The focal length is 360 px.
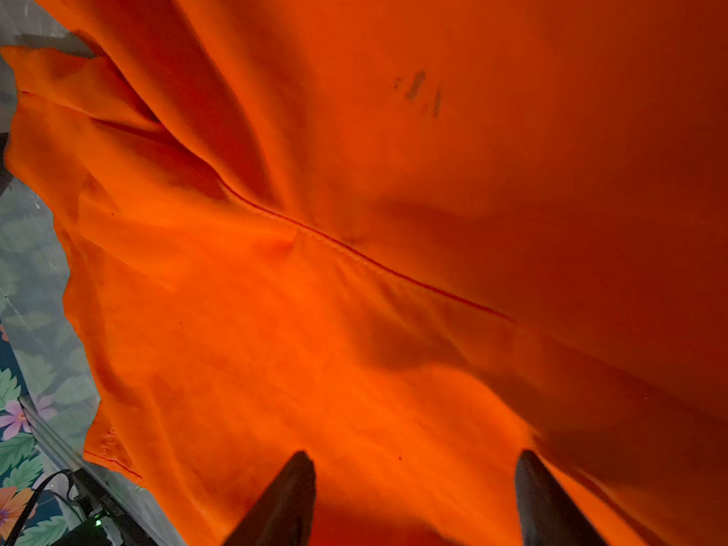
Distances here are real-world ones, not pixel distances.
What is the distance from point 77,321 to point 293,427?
0.586ft

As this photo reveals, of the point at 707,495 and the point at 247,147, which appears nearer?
the point at 707,495

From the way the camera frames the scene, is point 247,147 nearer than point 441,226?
No

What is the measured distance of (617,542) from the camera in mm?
87

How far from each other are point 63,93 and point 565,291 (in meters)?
0.194

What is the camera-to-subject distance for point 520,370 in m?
0.090

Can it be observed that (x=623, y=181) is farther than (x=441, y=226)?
No

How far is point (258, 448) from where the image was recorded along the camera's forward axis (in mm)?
169

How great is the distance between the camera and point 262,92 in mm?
103

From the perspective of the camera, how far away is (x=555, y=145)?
0.233 feet

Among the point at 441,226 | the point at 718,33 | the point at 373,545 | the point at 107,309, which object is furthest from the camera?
the point at 107,309

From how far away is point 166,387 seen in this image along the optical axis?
208 millimetres

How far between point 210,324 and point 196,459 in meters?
0.074

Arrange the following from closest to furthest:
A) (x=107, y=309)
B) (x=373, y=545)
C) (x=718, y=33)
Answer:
(x=718, y=33) → (x=373, y=545) → (x=107, y=309)

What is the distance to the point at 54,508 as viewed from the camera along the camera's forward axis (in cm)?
68.5

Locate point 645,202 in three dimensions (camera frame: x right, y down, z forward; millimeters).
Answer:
(56, -13, 65)

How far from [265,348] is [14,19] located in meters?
0.233

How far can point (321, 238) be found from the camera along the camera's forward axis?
0.110 meters

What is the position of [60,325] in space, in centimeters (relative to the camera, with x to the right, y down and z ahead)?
(-27.7, 4.5, 37.1)

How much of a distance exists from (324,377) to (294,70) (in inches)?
3.65

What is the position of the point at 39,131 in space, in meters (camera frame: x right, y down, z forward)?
(-0.163, -0.068, 0.204)

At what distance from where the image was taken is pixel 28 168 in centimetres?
21.0
